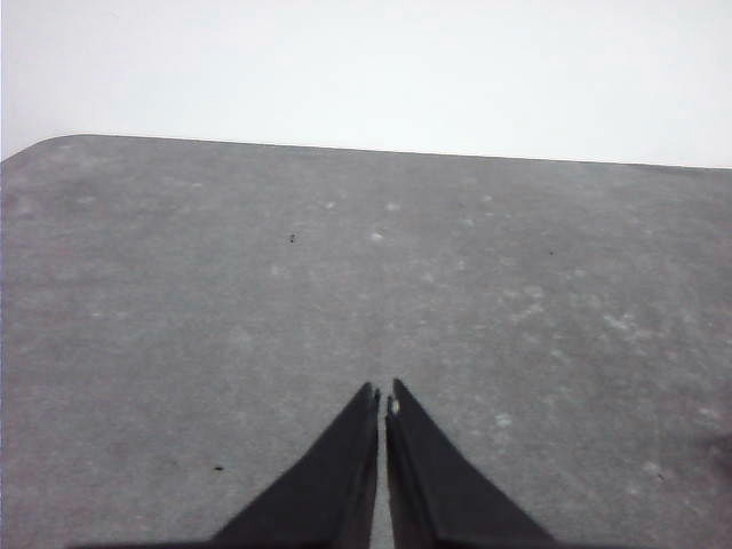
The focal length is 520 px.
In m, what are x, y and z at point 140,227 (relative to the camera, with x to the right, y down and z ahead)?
(-0.218, -0.042, 0.474)

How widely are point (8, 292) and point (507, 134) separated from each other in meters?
0.586

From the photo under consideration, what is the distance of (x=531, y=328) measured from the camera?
373mm

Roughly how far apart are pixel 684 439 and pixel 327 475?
27.7cm

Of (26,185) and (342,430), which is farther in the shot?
(26,185)

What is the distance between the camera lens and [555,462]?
0.270 m

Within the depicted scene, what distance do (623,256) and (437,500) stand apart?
0.461 m

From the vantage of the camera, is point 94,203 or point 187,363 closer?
point 187,363

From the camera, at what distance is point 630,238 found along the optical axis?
1.695ft

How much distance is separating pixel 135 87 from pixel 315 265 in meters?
0.420

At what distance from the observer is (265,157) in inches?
26.31

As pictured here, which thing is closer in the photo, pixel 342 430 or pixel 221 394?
pixel 342 430

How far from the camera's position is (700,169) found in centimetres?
73.8

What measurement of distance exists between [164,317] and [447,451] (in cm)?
30.9

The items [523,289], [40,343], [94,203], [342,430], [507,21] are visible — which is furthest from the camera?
[507,21]

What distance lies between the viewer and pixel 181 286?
15.44 inches

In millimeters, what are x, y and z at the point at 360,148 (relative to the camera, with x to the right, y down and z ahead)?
(-28, -173, 717)

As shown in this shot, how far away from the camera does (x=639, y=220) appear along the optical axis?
1.840 ft

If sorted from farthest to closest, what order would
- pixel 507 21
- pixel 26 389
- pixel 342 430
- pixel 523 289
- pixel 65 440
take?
pixel 507 21 → pixel 523 289 → pixel 26 389 → pixel 65 440 → pixel 342 430

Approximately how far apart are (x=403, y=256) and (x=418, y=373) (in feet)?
0.504

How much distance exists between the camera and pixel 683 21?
2.083ft

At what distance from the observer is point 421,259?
454mm

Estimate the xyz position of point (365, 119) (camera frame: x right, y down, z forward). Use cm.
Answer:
(-2.1, -20.6, 69.3)
